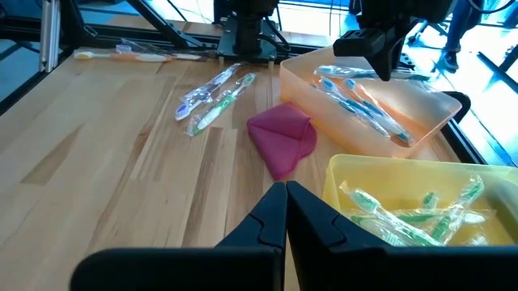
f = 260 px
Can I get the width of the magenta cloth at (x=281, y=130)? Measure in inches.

3.6 in.

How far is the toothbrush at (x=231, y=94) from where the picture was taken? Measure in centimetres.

48.6 cm.

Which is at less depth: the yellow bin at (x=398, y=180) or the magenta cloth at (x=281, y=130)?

The yellow bin.

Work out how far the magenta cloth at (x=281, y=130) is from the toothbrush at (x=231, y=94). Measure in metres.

0.139 m.

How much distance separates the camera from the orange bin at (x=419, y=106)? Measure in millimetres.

468 mm.

